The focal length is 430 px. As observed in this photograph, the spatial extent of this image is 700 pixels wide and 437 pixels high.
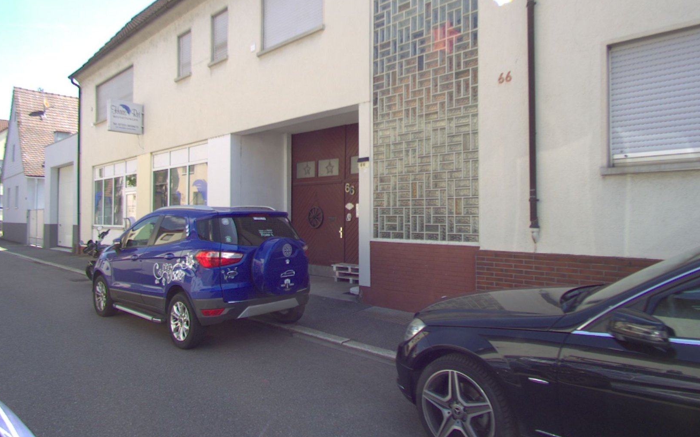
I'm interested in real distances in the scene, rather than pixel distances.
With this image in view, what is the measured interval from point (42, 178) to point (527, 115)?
27.2 metres

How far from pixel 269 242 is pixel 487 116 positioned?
325cm

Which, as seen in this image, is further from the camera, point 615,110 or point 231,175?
point 231,175

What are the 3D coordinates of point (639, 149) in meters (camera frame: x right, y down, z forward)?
(3.13, -0.73, 4.65)

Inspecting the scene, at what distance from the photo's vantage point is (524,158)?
537 cm

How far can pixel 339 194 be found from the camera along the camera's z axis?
10081 millimetres

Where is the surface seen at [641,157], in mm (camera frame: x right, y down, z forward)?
(3156, -645, 4672)

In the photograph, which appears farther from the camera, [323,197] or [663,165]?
[323,197]

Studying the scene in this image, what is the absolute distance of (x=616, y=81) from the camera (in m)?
4.78

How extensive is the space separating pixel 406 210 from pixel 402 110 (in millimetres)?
1538

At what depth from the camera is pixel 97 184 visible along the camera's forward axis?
16415mm

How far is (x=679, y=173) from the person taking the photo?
4346mm

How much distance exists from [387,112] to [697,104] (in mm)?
4010

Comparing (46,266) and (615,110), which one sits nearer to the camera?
(615,110)

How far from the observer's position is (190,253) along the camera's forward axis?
4.85 metres

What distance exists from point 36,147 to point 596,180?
1158 inches

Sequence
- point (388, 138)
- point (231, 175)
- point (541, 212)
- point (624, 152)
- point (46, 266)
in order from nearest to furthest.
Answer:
point (624, 152)
point (541, 212)
point (388, 138)
point (231, 175)
point (46, 266)

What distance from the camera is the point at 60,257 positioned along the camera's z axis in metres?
16.4

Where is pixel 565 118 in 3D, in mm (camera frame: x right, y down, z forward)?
(2539, -1149, 5067)

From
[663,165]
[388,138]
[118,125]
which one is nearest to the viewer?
[663,165]

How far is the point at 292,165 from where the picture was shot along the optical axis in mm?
11160

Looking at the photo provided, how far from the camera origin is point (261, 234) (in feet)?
18.9

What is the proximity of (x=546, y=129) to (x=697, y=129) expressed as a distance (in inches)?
56.4
